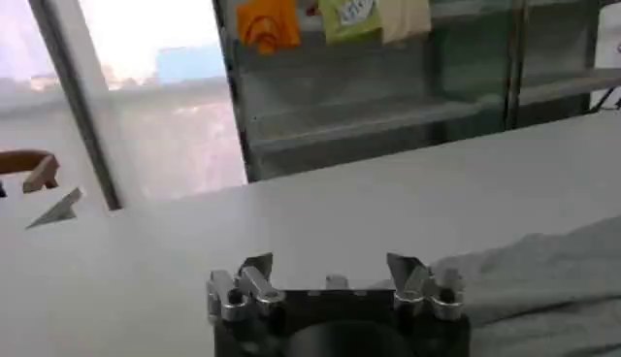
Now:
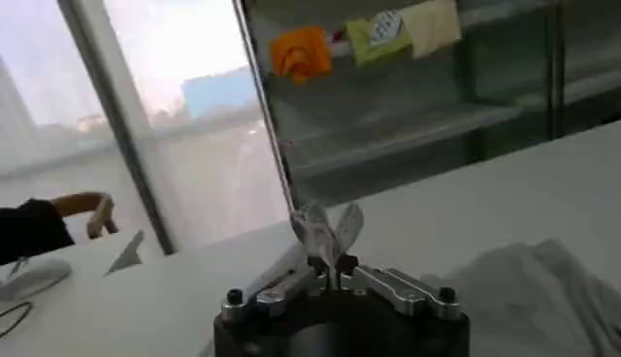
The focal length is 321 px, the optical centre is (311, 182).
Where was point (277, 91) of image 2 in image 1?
[244, 62]
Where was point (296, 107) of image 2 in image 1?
[264, 81]
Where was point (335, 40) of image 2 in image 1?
[307, 15]
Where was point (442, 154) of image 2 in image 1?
[405, 145]
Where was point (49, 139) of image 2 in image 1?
out of view
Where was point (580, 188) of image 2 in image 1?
[511, 174]
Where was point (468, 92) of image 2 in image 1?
[434, 86]
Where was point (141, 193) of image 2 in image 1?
[92, 157]
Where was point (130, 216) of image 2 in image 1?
[79, 180]
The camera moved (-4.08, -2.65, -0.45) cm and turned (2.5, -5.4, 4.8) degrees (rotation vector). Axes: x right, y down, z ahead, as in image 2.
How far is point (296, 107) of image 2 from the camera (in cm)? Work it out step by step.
In image 1: (264, 81)
Lens distortion: small
Corrected for the turn = (264, 81) rotated by (-2.5, 5.4, -4.8) degrees = (287, 100)
Shift in x = 287 − 296 = -9 px, too small to triangulate
Depth ≈ 142.0 cm
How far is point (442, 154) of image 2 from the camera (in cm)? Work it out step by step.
In image 1: (405, 145)
Lens distortion: small
Corrected for the turn = (405, 145) rotated by (-2.5, 5.4, -4.8) degrees = (435, 149)
Shift in x = 435 − 442 = -7 px, too small to triangulate
Depth ≈ 156.4 cm
